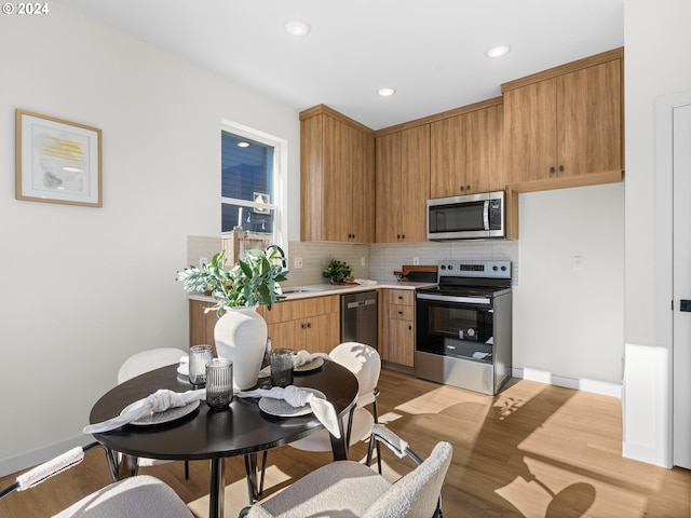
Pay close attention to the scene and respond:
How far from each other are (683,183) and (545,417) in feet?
5.91

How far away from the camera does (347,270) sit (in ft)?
13.4

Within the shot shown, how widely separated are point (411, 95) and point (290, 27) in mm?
1442

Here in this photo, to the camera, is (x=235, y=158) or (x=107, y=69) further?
(x=235, y=158)

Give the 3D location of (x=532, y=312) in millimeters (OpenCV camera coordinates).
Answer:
(1831, 522, 3461)

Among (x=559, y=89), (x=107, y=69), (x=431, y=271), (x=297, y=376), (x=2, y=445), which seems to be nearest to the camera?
(x=297, y=376)

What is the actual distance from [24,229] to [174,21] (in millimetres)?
1580

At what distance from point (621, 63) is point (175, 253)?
362cm

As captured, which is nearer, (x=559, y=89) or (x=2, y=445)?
(x=2, y=445)

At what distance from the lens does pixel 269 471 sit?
2002mm

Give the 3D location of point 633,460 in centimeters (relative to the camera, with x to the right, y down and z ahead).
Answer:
(171, 120, 211)

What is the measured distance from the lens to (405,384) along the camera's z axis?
340cm

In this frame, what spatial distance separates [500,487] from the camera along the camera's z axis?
6.08 ft

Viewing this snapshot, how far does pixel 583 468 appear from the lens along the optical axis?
2023 millimetres

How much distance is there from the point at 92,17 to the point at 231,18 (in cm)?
89

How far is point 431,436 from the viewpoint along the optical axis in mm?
2379

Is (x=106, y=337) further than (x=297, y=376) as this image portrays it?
Yes

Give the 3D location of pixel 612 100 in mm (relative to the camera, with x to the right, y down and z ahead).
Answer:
(2008, -1188, 2660)

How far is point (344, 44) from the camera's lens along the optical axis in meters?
2.57

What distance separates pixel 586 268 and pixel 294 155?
9.83ft

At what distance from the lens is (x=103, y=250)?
2309 mm

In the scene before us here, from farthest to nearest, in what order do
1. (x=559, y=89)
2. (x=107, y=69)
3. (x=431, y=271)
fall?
(x=431, y=271) > (x=559, y=89) > (x=107, y=69)

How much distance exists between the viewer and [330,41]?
2.53m
